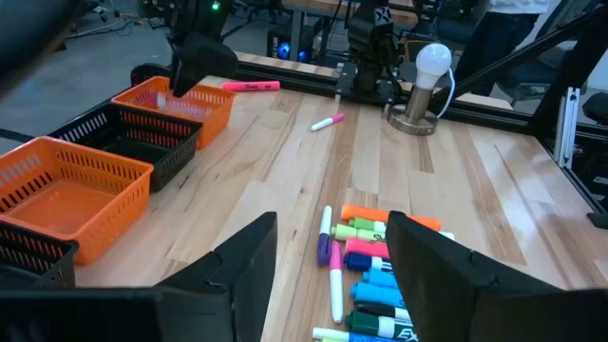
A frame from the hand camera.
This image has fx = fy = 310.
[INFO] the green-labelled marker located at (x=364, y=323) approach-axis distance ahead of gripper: 10.9 cm
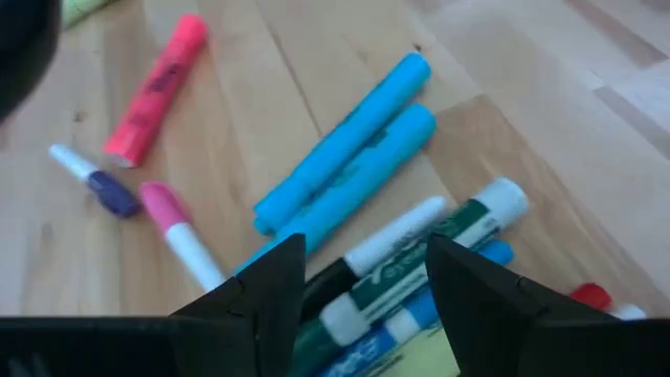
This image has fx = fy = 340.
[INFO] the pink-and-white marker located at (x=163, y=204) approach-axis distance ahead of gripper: 6.1 cm
